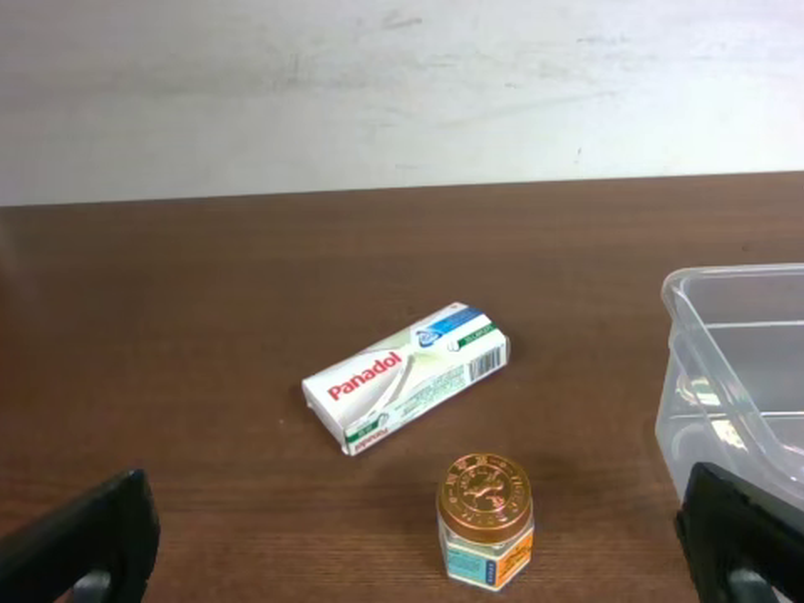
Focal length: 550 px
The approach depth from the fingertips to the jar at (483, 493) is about 9.6 cm.
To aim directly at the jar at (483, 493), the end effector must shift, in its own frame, down.
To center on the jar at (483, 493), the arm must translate right.
